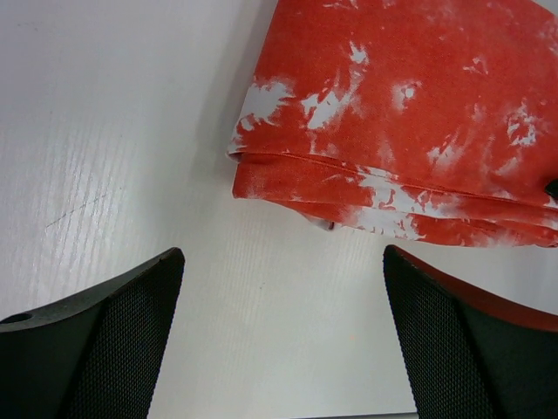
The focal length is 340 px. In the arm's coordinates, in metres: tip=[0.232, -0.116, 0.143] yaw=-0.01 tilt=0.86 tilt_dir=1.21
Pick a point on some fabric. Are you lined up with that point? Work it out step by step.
Fabric: pixel (398, 118)
Going straight down, the gripper lands at: (220, 220)
Gap right in the picture: about 0.125 m
Gap up in the picture: about 0.077 m
Picture right, in the arm's axes = (cos(yaw), sin(yaw)) = (cos(-0.01), sin(-0.01)) = (1.000, -0.010)
Picture up, in the arm's axes = (-sin(yaw), cos(yaw)) = (0.010, 1.000)
Move = gap right * picture right + gap up * picture up = 0.125 * (1.000, -0.010) + 0.077 * (0.010, 1.000) = (0.126, 0.076) m
Goal = tip + move = (0.232, -0.116) + (0.126, 0.076) = (0.358, -0.040) m
Length of the move = sqrt(0.126^2 + 0.076^2) = 0.147 m
Lined up (within 0.02 m)? 0.147 >= 0.02, so no
